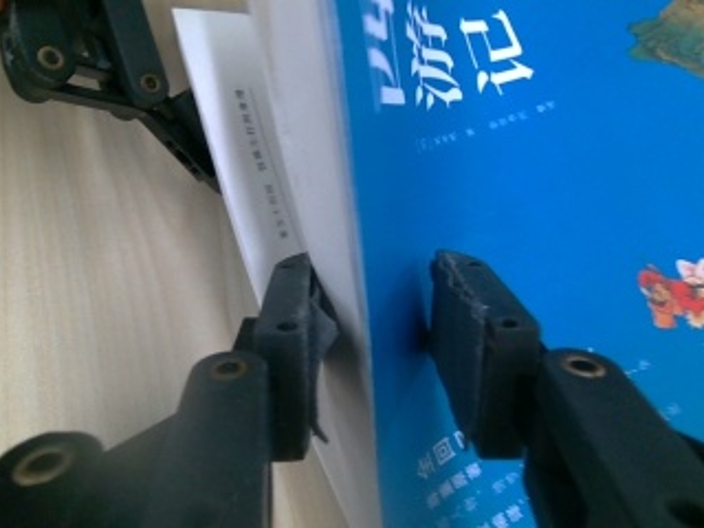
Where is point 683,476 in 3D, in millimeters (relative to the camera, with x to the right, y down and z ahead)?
(34, 22, 50)

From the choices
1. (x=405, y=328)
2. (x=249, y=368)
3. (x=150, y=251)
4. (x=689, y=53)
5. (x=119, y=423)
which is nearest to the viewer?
(x=249, y=368)

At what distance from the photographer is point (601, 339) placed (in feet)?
0.52

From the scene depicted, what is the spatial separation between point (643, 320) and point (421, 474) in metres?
0.11

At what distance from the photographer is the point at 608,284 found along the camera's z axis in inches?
6.69

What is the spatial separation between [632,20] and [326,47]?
203mm

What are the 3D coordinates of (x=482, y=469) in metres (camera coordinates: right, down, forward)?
(0.030, 0.047, 0.110)

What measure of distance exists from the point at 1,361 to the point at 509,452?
0.494 feet

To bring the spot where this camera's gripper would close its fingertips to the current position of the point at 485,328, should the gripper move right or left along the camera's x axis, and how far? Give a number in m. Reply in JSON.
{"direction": "right", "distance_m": 0.017}

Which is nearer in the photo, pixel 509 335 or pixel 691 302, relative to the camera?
pixel 509 335

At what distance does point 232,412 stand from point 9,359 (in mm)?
126

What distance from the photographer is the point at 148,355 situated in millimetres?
149

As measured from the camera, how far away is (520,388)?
2.98 inches

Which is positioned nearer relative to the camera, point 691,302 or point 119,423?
point 119,423

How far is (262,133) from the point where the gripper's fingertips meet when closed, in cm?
6.8

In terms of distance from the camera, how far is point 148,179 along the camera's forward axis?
0.17 m

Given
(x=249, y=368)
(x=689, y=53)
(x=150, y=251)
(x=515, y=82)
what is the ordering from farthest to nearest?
(x=689, y=53)
(x=515, y=82)
(x=150, y=251)
(x=249, y=368)

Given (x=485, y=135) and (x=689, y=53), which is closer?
(x=485, y=135)

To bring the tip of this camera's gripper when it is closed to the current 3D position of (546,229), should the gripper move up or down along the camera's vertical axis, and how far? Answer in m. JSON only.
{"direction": "up", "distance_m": 0.021}

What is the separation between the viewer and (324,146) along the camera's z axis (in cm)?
8.8

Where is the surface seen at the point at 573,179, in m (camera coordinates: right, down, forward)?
(0.083, -0.032, 0.182)

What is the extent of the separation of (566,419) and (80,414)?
0.451 ft

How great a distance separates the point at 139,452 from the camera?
0.06 meters

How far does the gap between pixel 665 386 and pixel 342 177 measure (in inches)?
5.09

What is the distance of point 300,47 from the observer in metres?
0.09

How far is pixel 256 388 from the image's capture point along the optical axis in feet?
0.21

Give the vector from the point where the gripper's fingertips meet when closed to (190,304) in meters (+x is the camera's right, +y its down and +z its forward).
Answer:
(-0.058, 0.005, 0.043)
